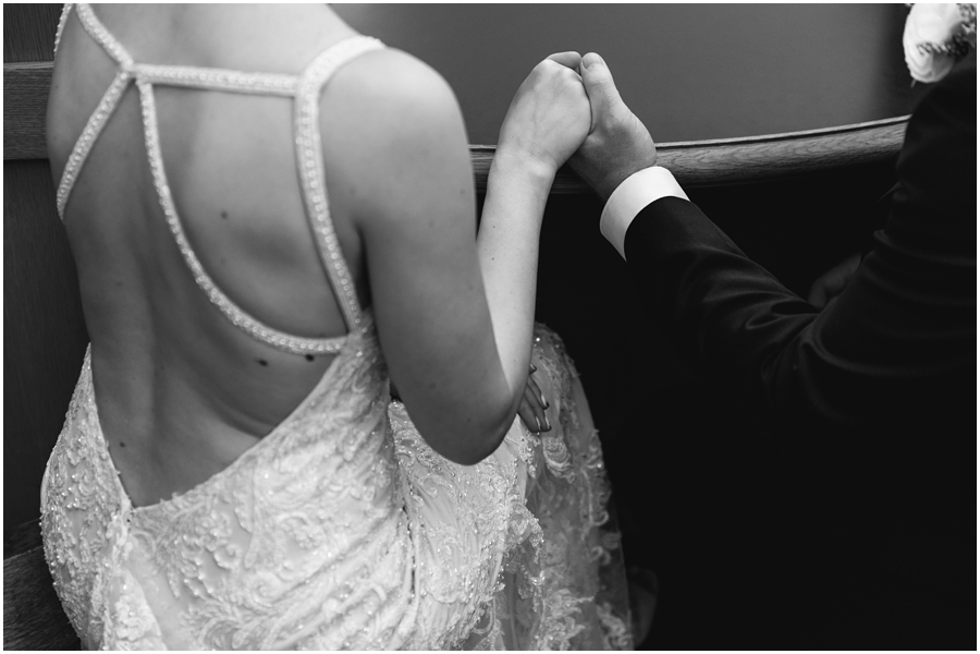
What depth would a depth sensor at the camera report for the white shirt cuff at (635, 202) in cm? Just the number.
100.0

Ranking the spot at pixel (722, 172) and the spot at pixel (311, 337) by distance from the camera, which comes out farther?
spot at pixel (722, 172)

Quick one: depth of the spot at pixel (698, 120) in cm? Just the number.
109.6

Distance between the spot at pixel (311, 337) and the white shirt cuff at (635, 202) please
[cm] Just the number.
29.4

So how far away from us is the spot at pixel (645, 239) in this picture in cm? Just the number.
99.4

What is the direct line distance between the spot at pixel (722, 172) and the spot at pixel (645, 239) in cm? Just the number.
8.4

